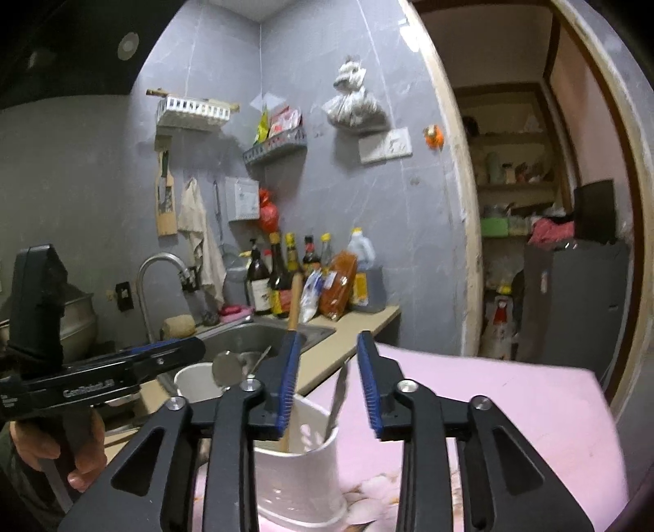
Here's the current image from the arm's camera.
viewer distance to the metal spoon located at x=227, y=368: 0.220 m
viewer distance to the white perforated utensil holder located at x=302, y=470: 0.119 m
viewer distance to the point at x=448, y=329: 0.691 m
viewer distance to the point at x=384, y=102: 0.658 m
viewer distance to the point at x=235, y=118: 0.858 m
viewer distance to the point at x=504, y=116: 1.297 m
